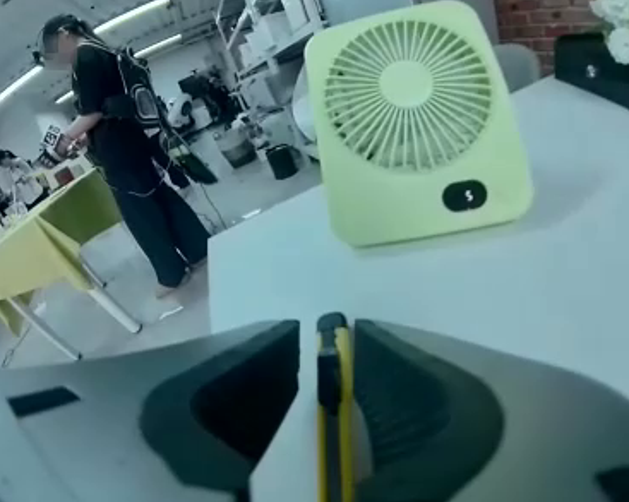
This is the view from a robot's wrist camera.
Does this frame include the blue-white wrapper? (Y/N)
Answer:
N.
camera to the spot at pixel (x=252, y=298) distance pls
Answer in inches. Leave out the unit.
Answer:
7
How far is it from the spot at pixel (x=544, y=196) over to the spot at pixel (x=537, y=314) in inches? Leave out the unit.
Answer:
4
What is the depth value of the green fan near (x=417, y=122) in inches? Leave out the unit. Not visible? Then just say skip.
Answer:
6
